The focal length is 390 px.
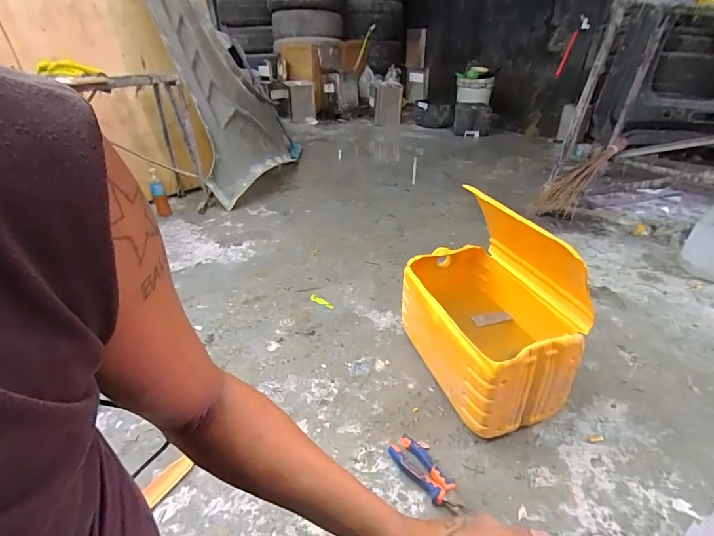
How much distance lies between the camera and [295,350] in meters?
1.053

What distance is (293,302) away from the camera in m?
1.229

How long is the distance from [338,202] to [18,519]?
188.3 centimetres

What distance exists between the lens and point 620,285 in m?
1.298

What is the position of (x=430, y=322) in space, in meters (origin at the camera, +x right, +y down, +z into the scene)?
(0.166, 0.124, 0.886)

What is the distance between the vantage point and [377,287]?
4.262 feet

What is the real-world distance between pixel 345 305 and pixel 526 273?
0.541 metres

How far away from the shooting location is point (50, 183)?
6.00 inches

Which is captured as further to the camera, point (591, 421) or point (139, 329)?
point (591, 421)

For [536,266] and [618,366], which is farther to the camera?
[618,366]

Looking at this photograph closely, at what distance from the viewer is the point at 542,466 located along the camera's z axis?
2.529 ft

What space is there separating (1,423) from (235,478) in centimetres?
26.9

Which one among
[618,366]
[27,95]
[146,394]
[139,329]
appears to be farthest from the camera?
[618,366]

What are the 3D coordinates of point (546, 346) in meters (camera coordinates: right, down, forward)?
(0.350, 0.146, 0.718)

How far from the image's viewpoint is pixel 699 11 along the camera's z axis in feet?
4.141

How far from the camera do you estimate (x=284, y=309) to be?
120.1 cm

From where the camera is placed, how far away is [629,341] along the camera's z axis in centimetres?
107.3

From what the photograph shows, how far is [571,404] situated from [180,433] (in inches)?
33.43

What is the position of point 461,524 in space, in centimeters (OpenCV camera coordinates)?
(9.4, 23.0, 34.9)

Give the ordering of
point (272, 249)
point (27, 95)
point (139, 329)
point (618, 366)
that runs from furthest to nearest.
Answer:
point (272, 249) > point (618, 366) > point (139, 329) > point (27, 95)

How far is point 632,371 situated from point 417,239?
0.853 meters

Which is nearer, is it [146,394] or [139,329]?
[139,329]

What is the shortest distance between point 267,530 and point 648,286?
1337 millimetres
